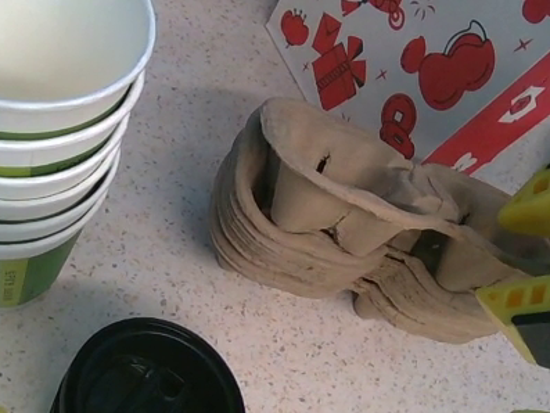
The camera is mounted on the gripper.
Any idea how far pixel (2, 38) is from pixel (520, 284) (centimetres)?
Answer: approx 24.3 cm
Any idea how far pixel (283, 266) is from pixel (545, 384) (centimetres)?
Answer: approx 28.2 cm
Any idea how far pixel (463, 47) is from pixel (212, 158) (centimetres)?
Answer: approx 19.3 cm
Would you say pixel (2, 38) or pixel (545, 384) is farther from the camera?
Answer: Pixel (545, 384) lies farther out.
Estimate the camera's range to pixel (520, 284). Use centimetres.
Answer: I'd estimate 25.2 cm.
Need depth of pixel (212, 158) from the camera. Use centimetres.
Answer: It's about 42.0 cm away.
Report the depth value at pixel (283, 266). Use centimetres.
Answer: I'd estimate 30.8 cm.
